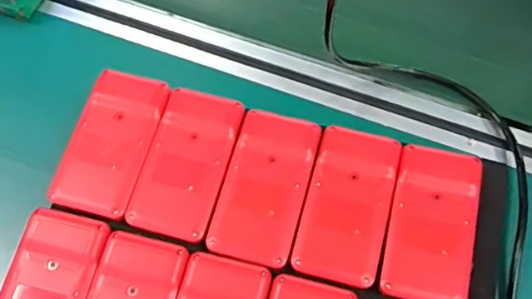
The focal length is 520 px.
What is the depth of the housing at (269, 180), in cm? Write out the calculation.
Edge pixels: (283, 116), (243, 260)
Physical size ≈ 11.4 cm
Size in pixels = √((283 − 243)² + (260 − 116)²) = 149 px
Distance from the camera = focal length × physical size ÷ size in pixels = 520 × 11.4 ÷ 149 = 39.8 cm
